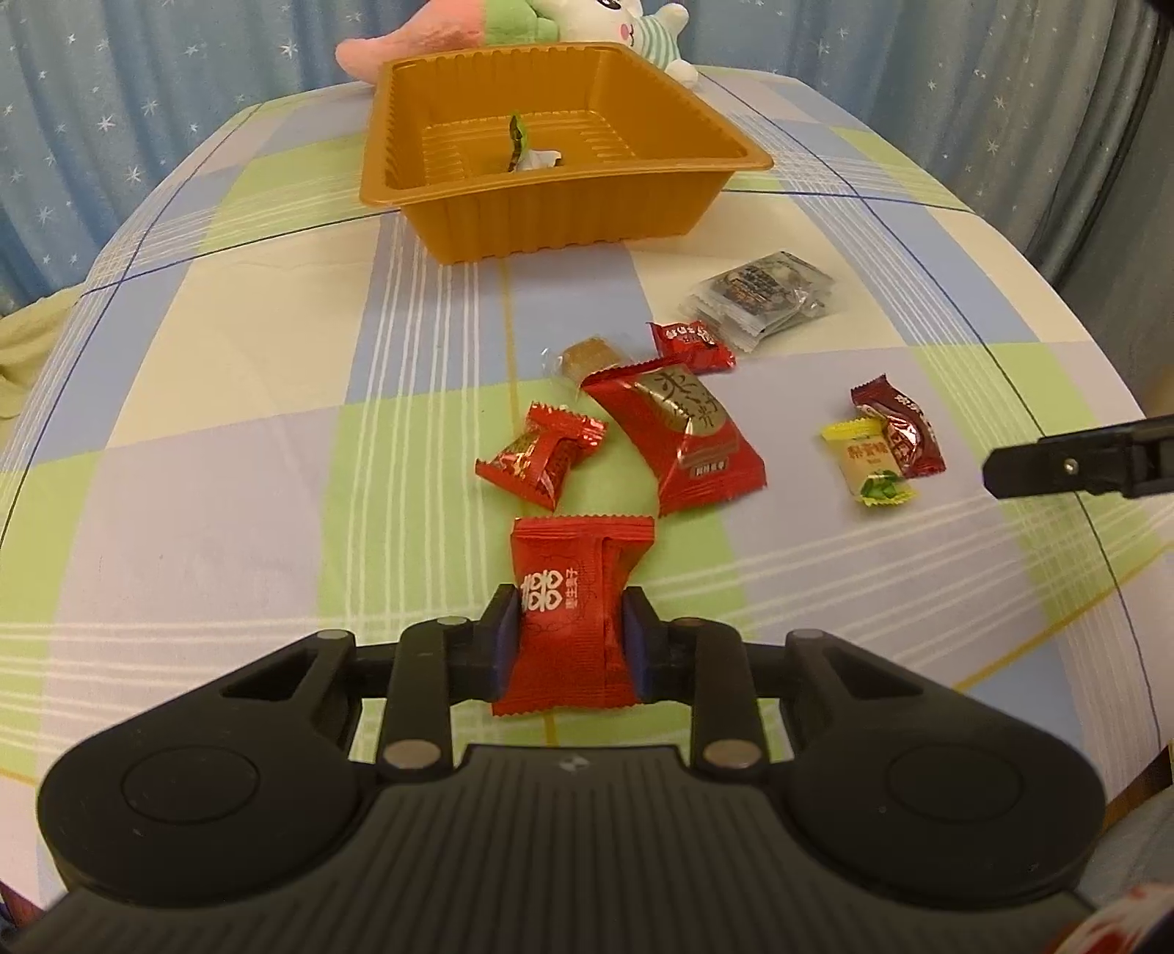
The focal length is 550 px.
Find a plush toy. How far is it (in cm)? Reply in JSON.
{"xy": [442, 24], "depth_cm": 35.8}
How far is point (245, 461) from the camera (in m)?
0.210
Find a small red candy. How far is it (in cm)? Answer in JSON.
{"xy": [690, 343], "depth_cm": 22.9}
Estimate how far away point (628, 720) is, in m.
0.158
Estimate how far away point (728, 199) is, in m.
0.343
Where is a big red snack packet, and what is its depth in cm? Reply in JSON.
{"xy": [572, 564], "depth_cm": 15.3}
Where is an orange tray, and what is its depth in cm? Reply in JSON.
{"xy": [569, 203], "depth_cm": 26.4}
